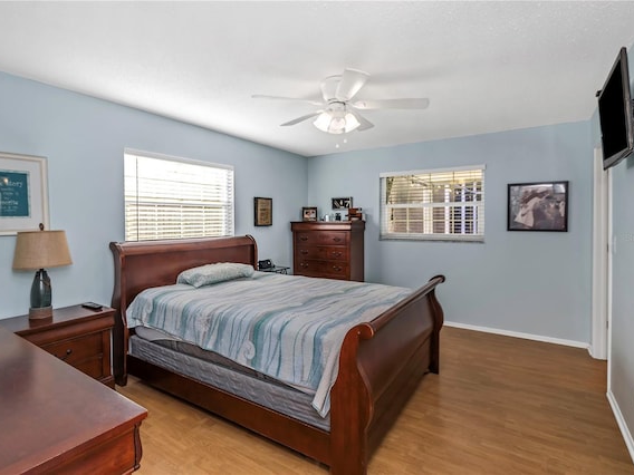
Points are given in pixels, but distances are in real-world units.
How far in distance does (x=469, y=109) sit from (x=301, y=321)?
2.68 meters

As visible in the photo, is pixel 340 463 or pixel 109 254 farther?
pixel 109 254

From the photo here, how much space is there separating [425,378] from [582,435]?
113 cm

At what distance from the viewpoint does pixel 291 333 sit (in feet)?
6.81

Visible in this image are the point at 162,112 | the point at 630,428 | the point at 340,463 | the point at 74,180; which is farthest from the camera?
the point at 162,112

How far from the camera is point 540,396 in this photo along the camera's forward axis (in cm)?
284

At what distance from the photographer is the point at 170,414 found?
2531 mm

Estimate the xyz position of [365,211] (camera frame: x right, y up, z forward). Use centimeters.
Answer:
(73, 40, 531)

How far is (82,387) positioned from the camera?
107 centimetres

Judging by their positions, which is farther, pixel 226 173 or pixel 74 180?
pixel 226 173

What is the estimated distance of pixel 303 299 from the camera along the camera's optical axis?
278cm

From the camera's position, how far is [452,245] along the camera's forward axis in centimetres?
465

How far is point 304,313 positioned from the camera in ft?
7.65

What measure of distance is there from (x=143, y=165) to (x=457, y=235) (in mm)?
3837

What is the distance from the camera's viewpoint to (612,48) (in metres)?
2.26

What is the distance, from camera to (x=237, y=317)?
235 cm

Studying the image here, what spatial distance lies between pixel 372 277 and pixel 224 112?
10.3 ft

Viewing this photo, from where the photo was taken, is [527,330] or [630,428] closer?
[630,428]

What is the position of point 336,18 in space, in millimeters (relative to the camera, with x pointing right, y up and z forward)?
(103, 1169, 1871)

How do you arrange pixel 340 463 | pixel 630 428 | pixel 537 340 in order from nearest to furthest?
pixel 340 463
pixel 630 428
pixel 537 340

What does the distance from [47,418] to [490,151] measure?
187 inches

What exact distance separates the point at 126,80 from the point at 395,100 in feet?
6.63

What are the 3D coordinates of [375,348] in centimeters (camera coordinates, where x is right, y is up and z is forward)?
(34, -65, 205)
